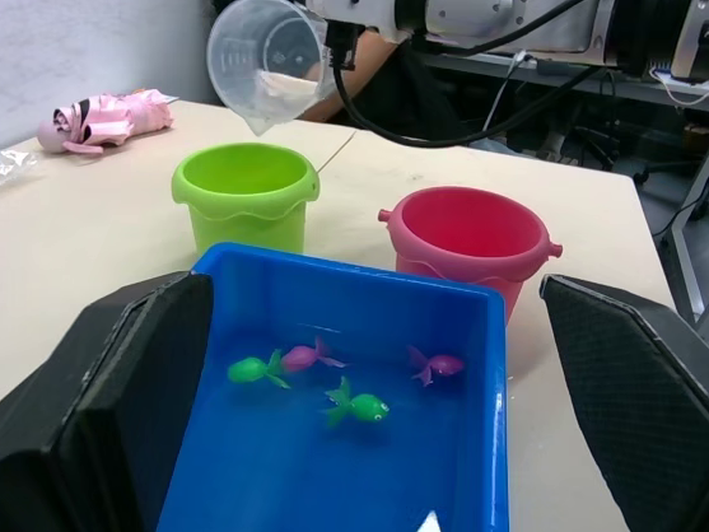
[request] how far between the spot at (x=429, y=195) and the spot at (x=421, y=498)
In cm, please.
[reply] approx 21.4 cm
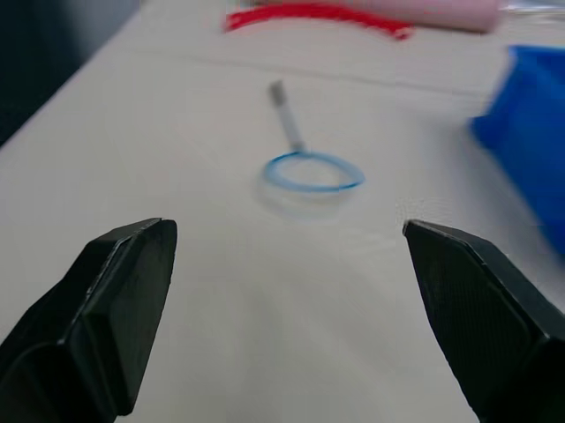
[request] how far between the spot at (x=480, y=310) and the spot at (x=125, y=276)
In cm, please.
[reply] approx 6.8 cm
